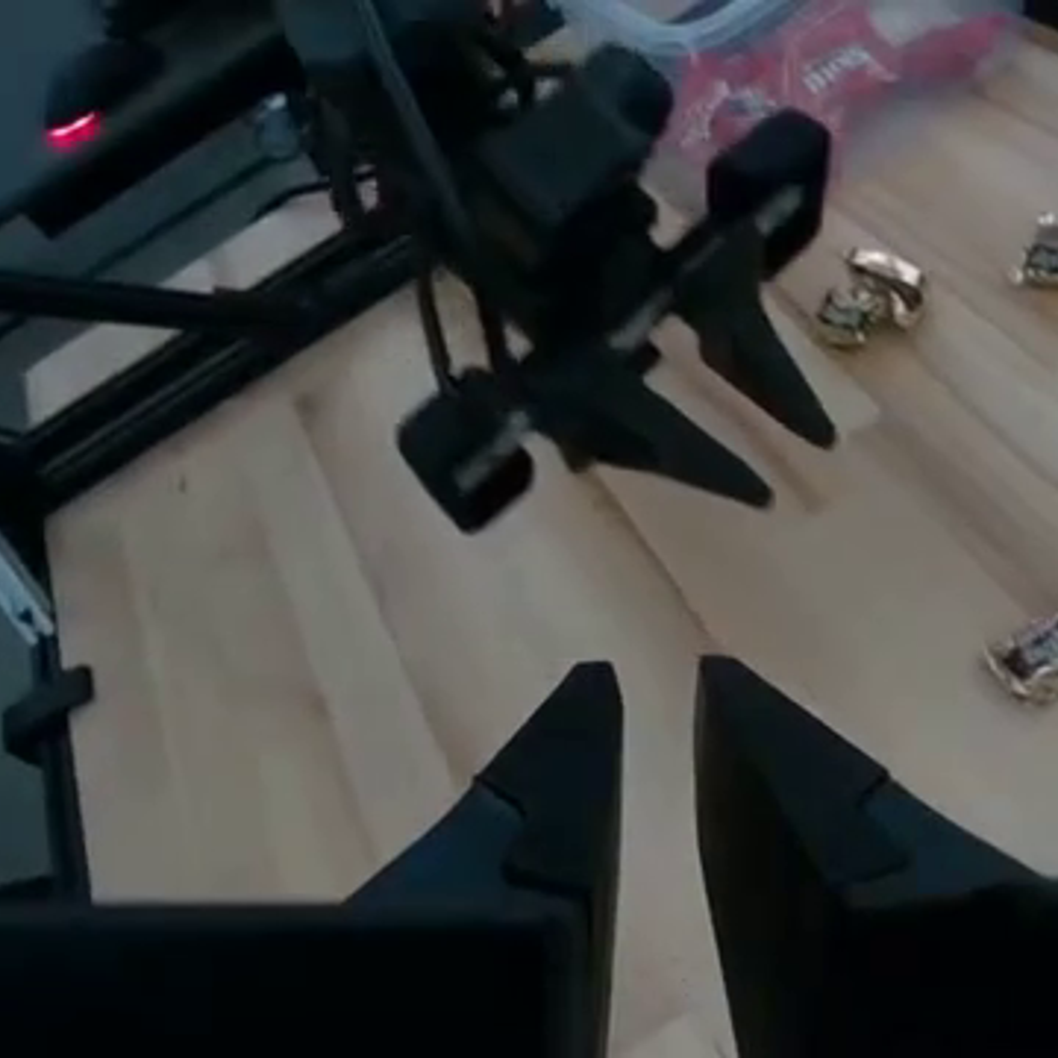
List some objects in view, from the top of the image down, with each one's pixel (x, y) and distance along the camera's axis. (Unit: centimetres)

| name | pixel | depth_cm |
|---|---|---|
| red plastic candy bag | [839, 63] | 57.8 |
| black computer mouse | [110, 72] | 84.0 |

